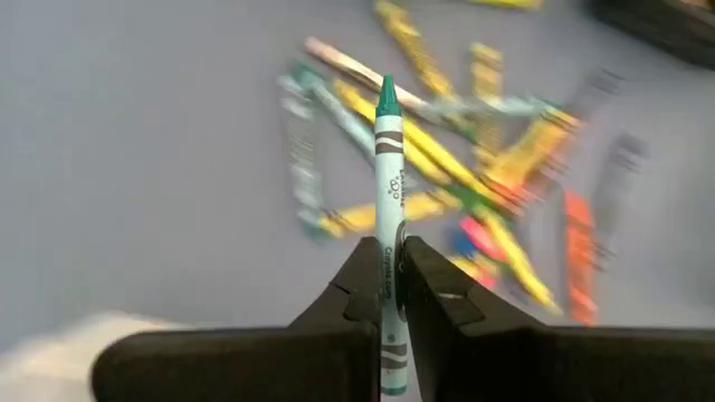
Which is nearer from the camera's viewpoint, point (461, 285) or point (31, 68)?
point (461, 285)

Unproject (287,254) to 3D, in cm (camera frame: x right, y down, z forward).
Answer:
(-3.9, 3.0, 20.7)

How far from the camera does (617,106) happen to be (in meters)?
0.24

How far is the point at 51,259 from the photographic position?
0.604 feet

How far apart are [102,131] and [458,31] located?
0.20 m

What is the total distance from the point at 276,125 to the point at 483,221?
13.4 cm

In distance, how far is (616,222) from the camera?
249 mm

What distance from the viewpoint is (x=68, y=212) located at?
18.3 centimetres

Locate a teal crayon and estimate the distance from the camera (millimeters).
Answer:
[388, 168], 106 millimeters

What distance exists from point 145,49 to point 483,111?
0.18 m

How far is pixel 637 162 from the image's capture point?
0.810 feet

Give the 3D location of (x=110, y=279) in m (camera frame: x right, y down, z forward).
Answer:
(-0.129, 0.041, 0.191)

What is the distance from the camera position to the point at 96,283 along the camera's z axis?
0.621 feet

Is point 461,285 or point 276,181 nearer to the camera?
point 461,285

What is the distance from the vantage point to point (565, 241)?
24.4 centimetres

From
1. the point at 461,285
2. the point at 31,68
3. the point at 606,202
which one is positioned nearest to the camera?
the point at 461,285

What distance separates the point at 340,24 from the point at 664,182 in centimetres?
24.7

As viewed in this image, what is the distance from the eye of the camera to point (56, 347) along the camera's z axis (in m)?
0.19
